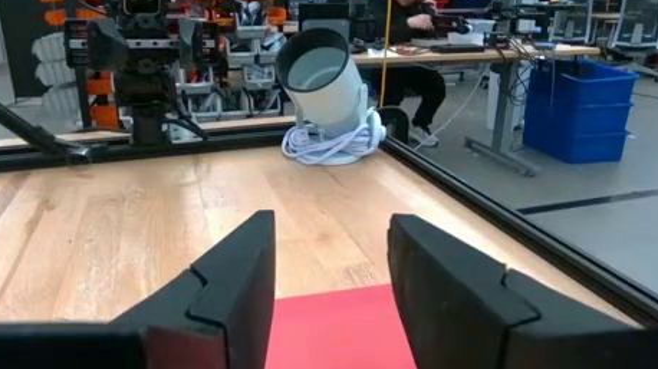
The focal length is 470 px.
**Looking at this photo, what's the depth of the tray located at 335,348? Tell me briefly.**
The camera is 33.5 centimeters from the tray located at 335,348.

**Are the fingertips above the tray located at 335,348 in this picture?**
Yes.

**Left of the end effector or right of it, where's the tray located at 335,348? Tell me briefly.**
I'd say right.

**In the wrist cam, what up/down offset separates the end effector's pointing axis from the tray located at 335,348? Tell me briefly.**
The tray located at 335,348 is 19.7 centimeters down.

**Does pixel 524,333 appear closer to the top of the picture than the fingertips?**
No.

